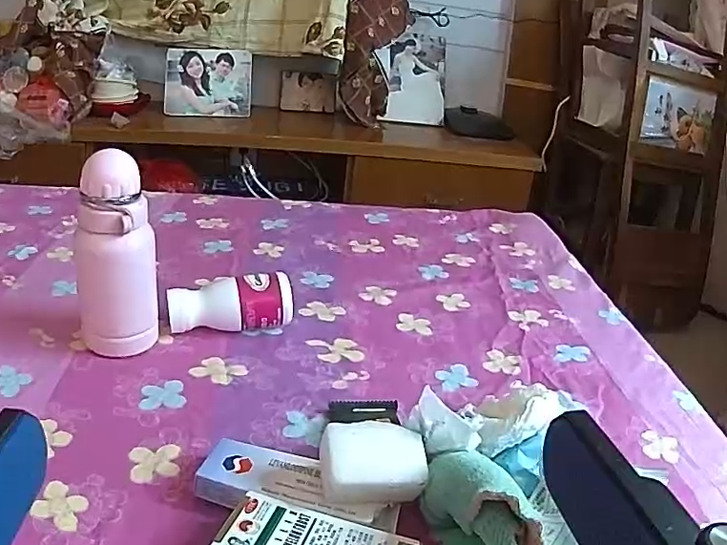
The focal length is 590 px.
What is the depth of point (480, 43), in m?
1.72
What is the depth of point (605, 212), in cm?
141.9
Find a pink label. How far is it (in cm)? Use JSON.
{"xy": [262, 308], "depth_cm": 50.7}
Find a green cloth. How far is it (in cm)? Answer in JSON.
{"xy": [480, 515], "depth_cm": 25.6}
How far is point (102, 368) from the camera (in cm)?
45.5
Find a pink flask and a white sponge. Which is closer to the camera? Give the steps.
Pink flask: at (114, 240), depth ≈ 43.5 cm
White sponge: at (368, 464), depth ≈ 30.9 cm
Comparison: 30.9 < 43.5
Closer: white sponge
